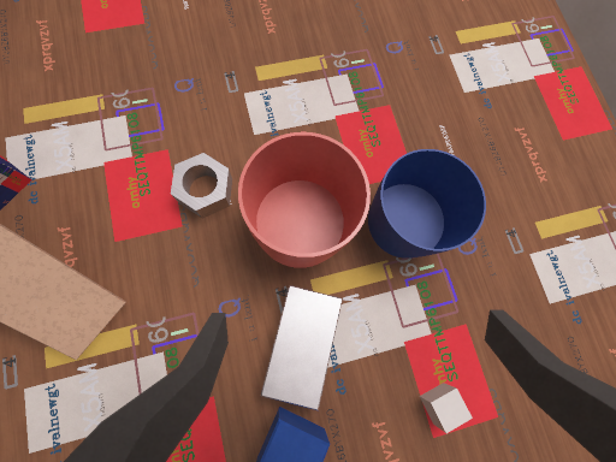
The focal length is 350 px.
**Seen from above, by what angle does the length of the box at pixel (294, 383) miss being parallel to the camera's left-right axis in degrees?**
~76°

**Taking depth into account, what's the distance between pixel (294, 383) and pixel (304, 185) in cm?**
~14.0 cm

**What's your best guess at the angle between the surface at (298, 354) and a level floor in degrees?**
~0°

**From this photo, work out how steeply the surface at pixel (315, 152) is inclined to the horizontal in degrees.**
~88°

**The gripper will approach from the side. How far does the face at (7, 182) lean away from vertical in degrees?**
~0°

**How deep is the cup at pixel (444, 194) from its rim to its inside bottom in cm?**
~4.9 cm

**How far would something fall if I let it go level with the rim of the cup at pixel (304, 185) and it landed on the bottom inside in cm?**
~6.4 cm

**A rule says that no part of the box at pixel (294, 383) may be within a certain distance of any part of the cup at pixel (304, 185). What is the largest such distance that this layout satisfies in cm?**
~1.3 cm

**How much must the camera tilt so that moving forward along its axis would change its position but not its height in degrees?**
~76°

